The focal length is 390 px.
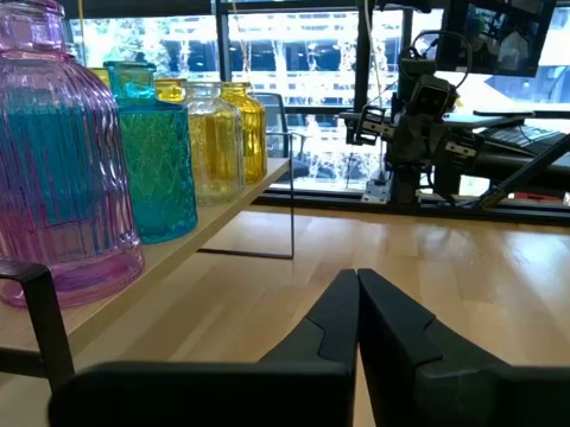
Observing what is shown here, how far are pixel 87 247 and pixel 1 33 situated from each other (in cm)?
11.8

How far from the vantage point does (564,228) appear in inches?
25.17

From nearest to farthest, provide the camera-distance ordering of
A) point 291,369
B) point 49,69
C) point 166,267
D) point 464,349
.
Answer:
point 291,369 < point 464,349 < point 49,69 < point 166,267

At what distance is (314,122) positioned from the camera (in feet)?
6.087

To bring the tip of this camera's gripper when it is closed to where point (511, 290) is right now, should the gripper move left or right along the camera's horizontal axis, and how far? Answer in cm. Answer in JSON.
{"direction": "right", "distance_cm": 26.1}

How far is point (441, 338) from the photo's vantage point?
0.064 metres

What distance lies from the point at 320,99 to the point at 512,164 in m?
1.272

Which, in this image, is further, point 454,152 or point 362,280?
point 454,152

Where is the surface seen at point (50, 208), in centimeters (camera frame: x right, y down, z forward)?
(-12.3, -0.3, 21.3)

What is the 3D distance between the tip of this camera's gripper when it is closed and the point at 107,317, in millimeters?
162

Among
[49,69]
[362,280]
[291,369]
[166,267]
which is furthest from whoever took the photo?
[166,267]

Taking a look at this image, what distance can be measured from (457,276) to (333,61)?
1.491 metres

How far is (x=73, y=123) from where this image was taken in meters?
0.211

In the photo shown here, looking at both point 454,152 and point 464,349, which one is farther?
point 454,152

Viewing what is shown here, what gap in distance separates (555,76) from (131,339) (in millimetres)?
2017

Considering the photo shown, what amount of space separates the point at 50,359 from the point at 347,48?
1.794 metres

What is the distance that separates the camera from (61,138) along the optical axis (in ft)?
0.687

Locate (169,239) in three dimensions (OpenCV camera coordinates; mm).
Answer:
(-84, 19, 291)

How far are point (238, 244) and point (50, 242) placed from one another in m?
0.398

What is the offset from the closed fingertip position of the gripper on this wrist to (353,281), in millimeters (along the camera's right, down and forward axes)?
(-3, -4, -15)

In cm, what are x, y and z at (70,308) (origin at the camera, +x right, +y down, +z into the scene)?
(-11.4, 5.1, 21.4)

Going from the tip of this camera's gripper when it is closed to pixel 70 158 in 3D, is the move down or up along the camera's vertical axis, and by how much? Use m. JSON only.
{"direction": "up", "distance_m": 0.050}

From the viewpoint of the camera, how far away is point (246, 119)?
430 mm

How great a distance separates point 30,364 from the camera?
177 millimetres

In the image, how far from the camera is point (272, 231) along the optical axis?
0.655 m

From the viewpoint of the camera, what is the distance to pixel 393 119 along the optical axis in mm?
579

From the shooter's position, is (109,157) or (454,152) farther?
(454,152)
